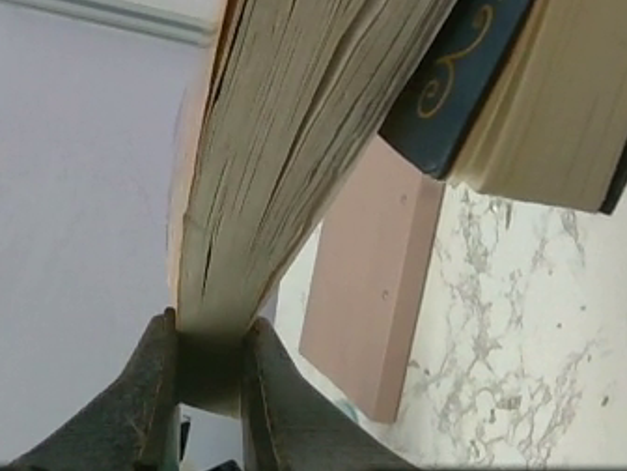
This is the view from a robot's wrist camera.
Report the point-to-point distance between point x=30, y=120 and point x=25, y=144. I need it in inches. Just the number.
1.3
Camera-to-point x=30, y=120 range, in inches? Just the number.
35.1
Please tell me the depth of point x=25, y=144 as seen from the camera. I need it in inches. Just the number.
35.0
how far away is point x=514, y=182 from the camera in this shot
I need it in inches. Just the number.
4.0
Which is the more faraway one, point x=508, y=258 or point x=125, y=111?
point x=125, y=111
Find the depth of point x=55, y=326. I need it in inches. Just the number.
35.5
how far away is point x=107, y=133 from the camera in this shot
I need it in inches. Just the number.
36.6
